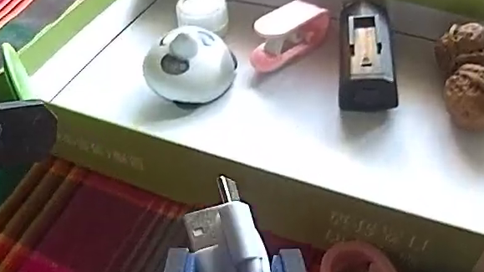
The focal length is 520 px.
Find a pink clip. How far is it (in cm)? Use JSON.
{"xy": [294, 28], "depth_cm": 23.5}
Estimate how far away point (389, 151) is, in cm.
20.7
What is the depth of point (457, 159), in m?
0.200
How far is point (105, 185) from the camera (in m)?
0.210
